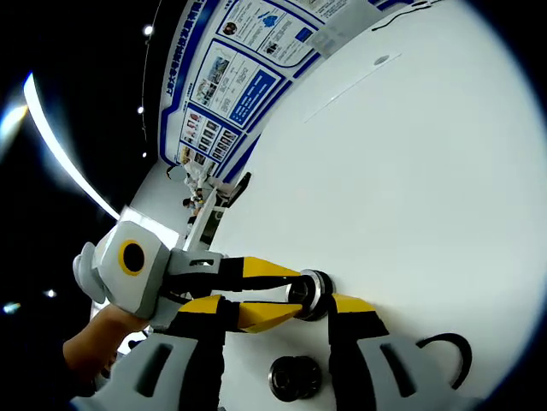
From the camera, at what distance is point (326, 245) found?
0.163m

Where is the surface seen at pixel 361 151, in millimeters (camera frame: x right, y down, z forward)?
(94, -67, 178)

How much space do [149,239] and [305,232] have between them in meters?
0.157

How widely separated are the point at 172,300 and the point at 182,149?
12.872 ft

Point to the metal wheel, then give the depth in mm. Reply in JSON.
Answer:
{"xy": [310, 291], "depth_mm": 124}

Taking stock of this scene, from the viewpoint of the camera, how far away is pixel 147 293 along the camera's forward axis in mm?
101

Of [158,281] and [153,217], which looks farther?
[153,217]

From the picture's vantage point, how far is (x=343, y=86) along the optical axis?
30.7 cm

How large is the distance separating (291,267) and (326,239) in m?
0.053

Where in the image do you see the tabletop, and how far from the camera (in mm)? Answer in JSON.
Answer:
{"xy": [409, 170], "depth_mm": 114}

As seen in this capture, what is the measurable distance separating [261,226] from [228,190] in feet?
6.583

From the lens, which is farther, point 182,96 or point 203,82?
point 182,96

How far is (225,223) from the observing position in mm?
601

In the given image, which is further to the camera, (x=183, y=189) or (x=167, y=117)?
(x=183, y=189)

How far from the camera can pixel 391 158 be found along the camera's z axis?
0.136 m

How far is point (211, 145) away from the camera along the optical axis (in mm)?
3014

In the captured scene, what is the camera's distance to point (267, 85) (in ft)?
6.010

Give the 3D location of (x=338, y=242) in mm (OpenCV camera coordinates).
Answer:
(54, 27, 152)

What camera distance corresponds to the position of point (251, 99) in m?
2.068
